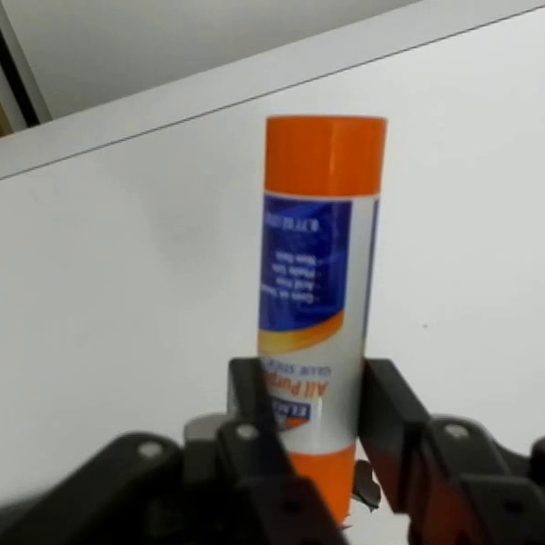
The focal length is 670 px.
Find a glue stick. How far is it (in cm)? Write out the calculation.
Pixel: (305, 262)
Edges: (258, 317), (367, 322)
Apparent size = √((367 - 258)² + (322 - 317)²) = 109 px
Actual size ≈ 2.5 cm
Distance from the camera = focal length × actual size / apparent size = 670 × 2.5 / 109 = 15.4 cm
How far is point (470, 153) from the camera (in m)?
0.28
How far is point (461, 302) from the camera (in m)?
0.33
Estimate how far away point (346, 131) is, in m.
0.14
